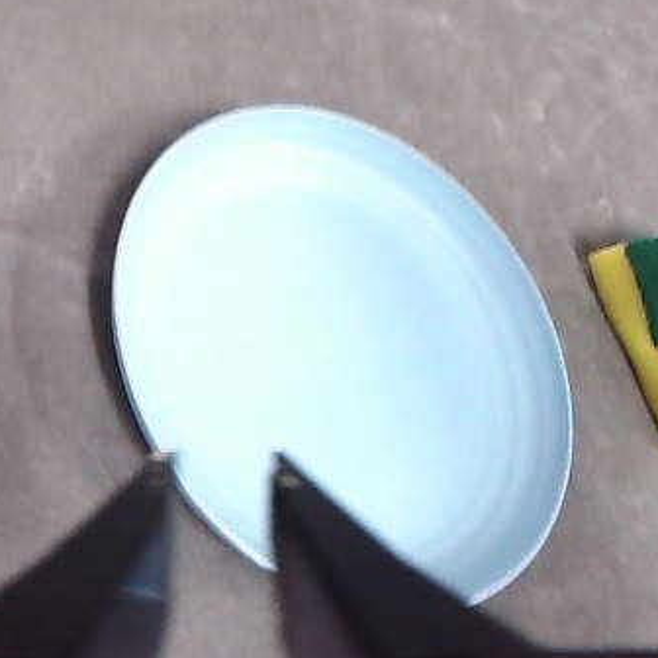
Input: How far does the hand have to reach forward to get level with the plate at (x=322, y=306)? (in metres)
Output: Around 0.216 m forward.
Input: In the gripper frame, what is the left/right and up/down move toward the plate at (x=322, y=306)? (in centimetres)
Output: Go 4.0 cm to the right and 5.3 cm down.
